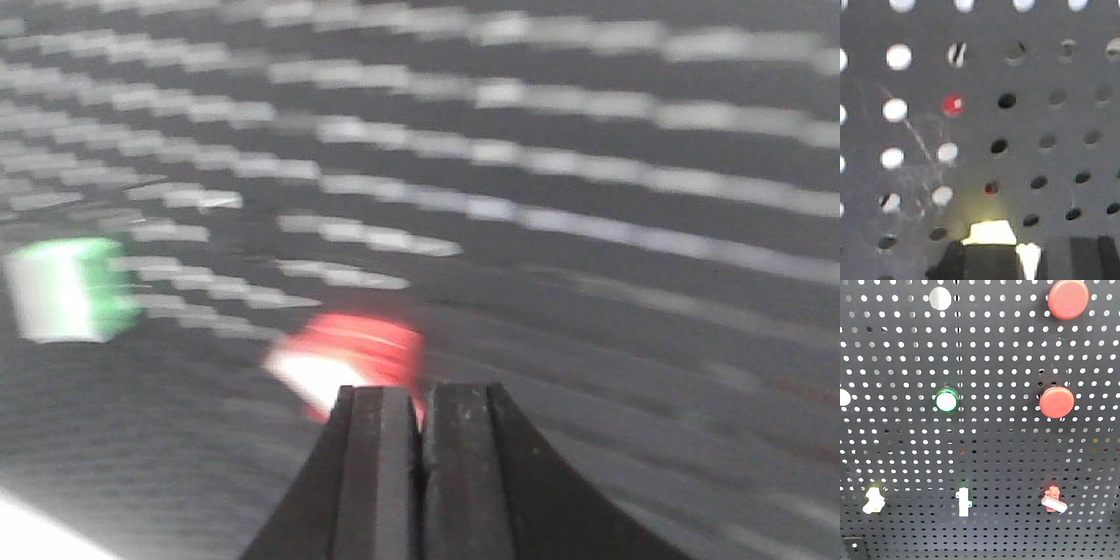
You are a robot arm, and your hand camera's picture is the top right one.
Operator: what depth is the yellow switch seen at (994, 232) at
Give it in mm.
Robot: The depth of the yellow switch seen at (994, 232) is 206 millimetres.
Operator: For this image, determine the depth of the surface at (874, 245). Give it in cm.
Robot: Along the camera's viewing axis, the surface at (874, 245) is 19.7 centimetres out.
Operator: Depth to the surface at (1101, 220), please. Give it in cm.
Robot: Looking through the camera, the surface at (1101, 220) is about 22.7 centimetres away.
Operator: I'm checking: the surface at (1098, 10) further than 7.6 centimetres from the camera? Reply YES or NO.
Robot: YES
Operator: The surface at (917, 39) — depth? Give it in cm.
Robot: The distance from the camera to the surface at (917, 39) is 16.5 centimetres.
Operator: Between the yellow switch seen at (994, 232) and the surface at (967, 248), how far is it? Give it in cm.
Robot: The distance from the surface at (967, 248) to the yellow switch seen at (994, 232) is 10.6 centimetres.
